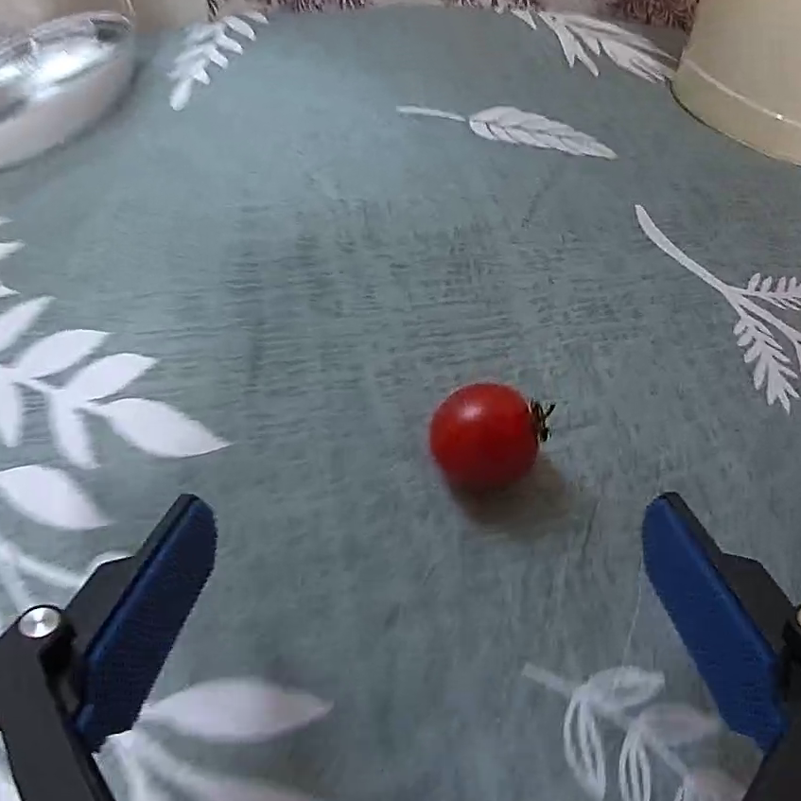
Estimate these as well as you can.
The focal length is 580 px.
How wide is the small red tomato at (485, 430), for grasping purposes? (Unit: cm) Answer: 3.0 cm
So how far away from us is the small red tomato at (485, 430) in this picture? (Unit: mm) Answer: 147 mm
